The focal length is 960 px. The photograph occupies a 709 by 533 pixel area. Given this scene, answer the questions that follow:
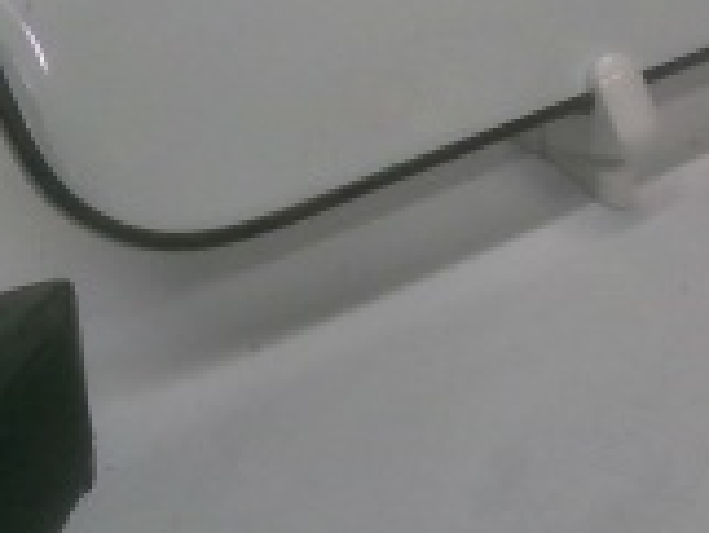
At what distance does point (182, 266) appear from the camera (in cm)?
21.3

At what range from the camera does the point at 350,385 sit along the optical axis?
0.19 meters

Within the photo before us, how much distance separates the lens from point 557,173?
23.7 cm

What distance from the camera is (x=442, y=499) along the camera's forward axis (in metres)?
0.17

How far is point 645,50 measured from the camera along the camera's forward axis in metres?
0.22

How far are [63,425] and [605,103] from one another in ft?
0.51

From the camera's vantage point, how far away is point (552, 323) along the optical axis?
20.1 centimetres

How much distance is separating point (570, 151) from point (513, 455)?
0.09m

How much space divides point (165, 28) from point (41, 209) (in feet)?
0.23

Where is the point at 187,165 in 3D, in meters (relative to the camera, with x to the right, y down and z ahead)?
(-0.031, -0.019, 0.180)

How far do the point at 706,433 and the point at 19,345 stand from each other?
0.14 metres

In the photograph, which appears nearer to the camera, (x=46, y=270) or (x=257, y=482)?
(x=257, y=482)

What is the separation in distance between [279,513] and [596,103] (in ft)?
0.37

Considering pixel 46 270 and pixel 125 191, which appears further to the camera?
pixel 46 270

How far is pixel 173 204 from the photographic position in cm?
17.9

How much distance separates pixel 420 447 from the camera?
17.9 cm

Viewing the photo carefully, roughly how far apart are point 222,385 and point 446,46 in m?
0.08

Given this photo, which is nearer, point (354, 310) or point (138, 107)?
point (138, 107)

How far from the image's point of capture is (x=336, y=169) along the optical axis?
191 mm

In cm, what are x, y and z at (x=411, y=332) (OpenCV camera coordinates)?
(1.2, 1.4, 19.9)

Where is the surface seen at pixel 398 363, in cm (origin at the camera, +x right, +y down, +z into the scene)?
(0.9, 2.0, 19.3)
